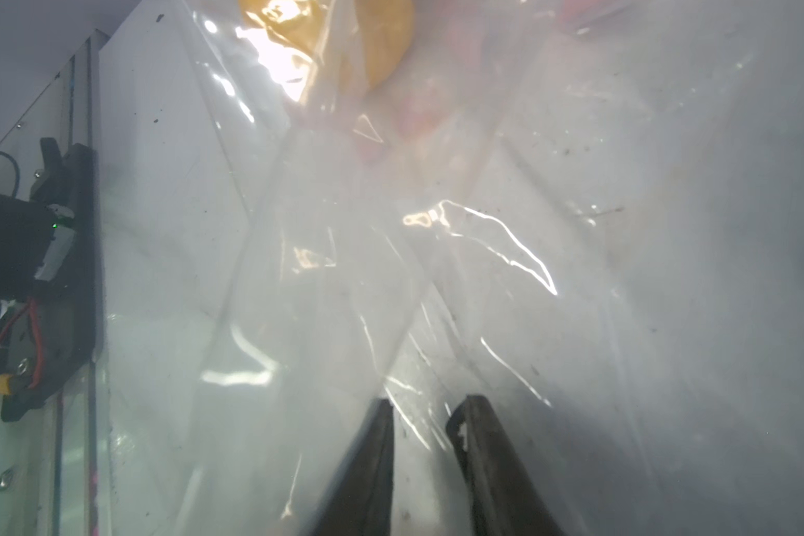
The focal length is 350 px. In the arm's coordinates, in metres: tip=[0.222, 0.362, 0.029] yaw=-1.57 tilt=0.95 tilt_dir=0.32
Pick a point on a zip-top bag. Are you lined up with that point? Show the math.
Zip-top bag: pixel (420, 237)
Going straight down, the gripper lands at: (449, 413)
Offset right in the image ≈ -0.009 m
Offset up in the image ≈ 0.055 m
Image right, in the arm's axes = (cos(yaw), sin(yaw)) = (cos(-1.57), sin(-1.57)) = (0.001, -1.000)
Image up, in the arm's axes = (-sin(yaw), cos(yaw)) = (1.000, 0.001)
Move = offset right · image right + offset up · image up = -0.009 · (0.001, -1.000) + 0.055 · (1.000, 0.001) = (0.055, 0.009) m
New position = tip + move = (0.222, 0.362) + (0.055, 0.009) = (0.277, 0.371) m
Distance to move = √(0.055² + 0.009²) = 0.056 m
Lined up (within 0.02 m)? 0.056 ≥ 0.02, so no
